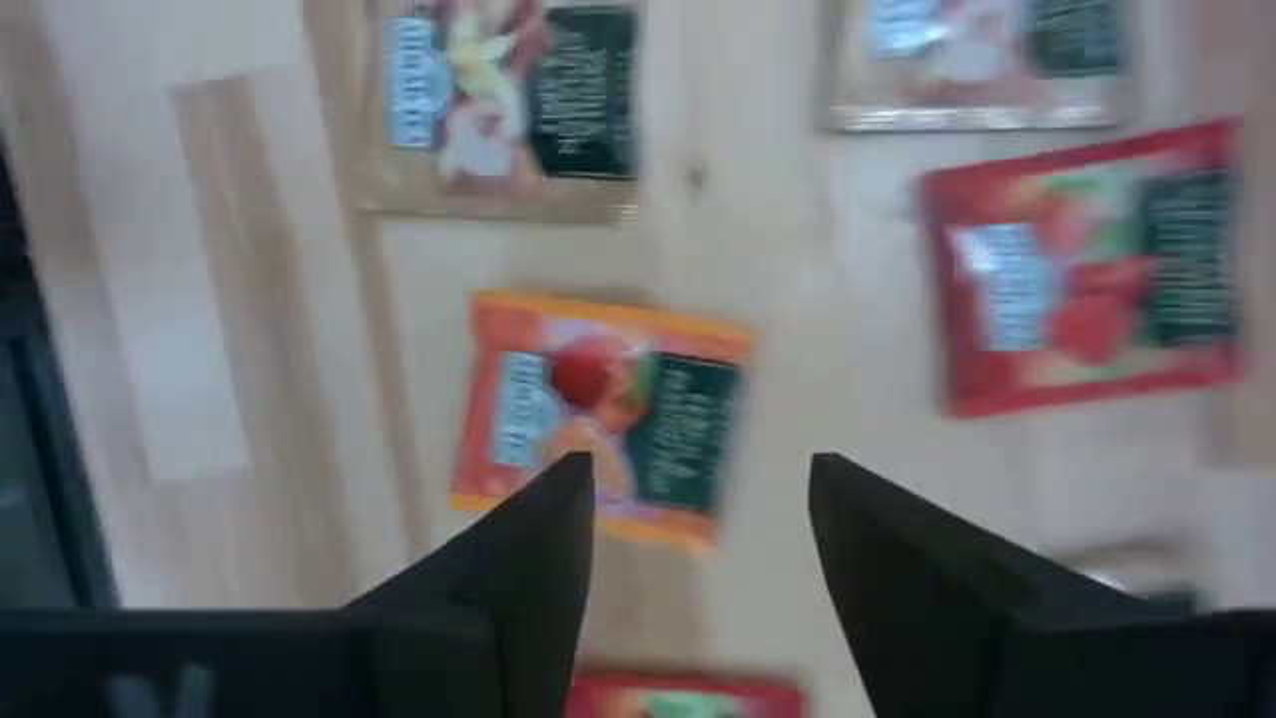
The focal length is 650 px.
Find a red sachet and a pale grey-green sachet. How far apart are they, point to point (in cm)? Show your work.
Red sachet: pixel (1087, 260), depth ~ 16.1 cm
Pale grey-green sachet: pixel (501, 100), depth ~ 17.0 cm
Difference across the image ~ 15.5 cm
Depth difference = 17.0 - 16.1 = 0.9 cm
Total distance = sqrt(difference across the image**2 + depth difference**2) = sqrt(15.5**2 + 0.9**2) = 15.5 cm
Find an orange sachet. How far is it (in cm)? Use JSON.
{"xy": [599, 419], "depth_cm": 17.9}
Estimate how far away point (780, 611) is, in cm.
18.2
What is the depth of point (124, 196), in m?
0.183
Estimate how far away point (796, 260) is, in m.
0.171
